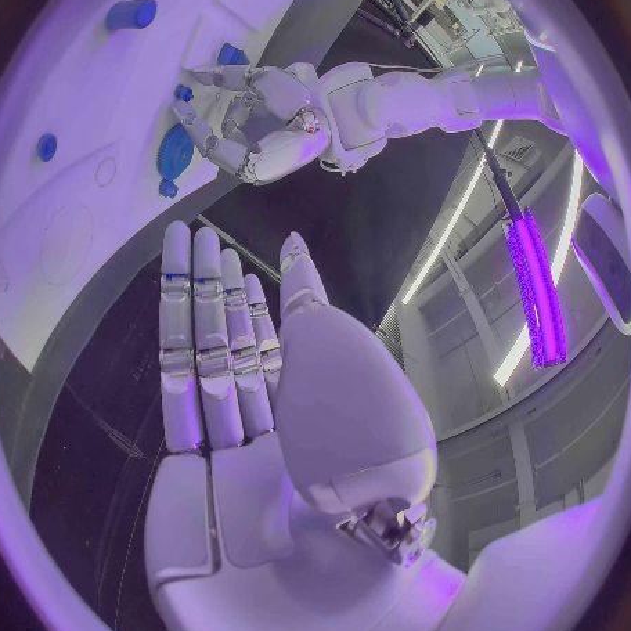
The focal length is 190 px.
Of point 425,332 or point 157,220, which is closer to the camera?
point 157,220

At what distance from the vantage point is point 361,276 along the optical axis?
1.025 metres

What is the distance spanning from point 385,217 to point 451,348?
2033 mm

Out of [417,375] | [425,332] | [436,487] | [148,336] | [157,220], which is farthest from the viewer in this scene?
[425,332]

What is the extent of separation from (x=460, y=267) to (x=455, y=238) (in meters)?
0.665

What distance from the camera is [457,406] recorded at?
5.655ft

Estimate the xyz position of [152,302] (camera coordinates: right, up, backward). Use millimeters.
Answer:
(-657, 44, -585)

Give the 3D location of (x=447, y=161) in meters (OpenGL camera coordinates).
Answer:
(0.787, 0.726, -0.805)

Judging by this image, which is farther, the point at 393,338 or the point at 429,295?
the point at 429,295

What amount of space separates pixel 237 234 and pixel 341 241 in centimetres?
55.0

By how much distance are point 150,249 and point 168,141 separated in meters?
0.152

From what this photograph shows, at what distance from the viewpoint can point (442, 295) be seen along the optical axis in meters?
2.587

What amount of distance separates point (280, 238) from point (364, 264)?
0.469 m

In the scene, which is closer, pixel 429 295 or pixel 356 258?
pixel 356 258

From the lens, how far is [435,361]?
2158 mm

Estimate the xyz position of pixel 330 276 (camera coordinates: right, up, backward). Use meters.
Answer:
(0.079, 0.172, -1.011)

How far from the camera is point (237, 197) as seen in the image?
2.705ft

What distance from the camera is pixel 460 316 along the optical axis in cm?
221.7

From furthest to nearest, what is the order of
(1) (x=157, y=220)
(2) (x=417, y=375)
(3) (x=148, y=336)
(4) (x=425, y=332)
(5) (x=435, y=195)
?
(4) (x=425, y=332) > (2) (x=417, y=375) > (5) (x=435, y=195) > (3) (x=148, y=336) > (1) (x=157, y=220)

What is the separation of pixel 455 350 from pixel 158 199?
283.8 cm

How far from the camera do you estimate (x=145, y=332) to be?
21.50 inches

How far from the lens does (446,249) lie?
103.93 inches

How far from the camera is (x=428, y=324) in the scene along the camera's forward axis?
8.317 ft
